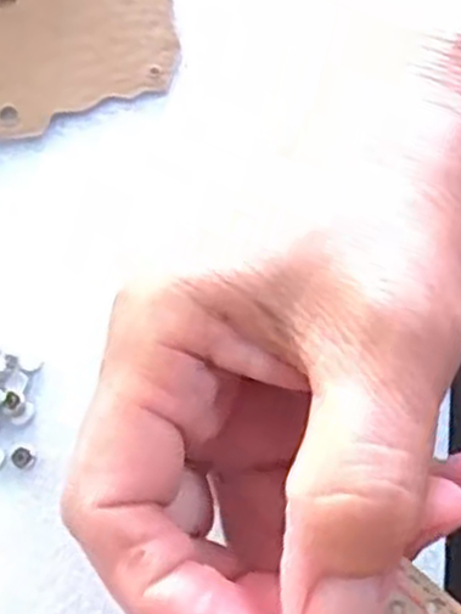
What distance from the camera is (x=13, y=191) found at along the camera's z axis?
275 mm

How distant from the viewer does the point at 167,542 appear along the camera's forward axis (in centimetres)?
17.5

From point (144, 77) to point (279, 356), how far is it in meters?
0.130

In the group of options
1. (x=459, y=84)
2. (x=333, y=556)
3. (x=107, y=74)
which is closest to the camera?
(x=333, y=556)

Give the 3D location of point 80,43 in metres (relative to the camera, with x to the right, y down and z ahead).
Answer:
(-0.044, -0.077, 0.282)

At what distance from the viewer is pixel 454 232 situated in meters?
0.176

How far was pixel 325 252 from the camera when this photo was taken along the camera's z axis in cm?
17.4

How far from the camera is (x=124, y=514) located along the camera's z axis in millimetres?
174

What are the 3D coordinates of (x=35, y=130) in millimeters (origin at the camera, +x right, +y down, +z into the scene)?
(-56, -51, 279)

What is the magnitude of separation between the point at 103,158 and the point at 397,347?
13.6 cm

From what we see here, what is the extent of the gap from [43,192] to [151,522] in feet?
0.419

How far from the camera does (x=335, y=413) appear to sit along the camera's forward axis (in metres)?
0.164

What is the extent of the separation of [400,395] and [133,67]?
157mm

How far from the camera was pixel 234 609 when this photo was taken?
0.564 ft

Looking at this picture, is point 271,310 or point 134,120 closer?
point 271,310

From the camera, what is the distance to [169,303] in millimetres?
178

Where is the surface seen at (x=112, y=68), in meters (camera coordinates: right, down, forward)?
(-0.034, -0.069, 0.280)

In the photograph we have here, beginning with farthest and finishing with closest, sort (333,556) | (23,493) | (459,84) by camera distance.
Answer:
(23,493) > (459,84) > (333,556)

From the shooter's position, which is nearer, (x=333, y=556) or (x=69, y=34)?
(x=333, y=556)

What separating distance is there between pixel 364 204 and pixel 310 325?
25 mm

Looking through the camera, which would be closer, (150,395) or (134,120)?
(150,395)

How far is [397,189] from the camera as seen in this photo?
6.99 inches

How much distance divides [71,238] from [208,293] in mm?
101
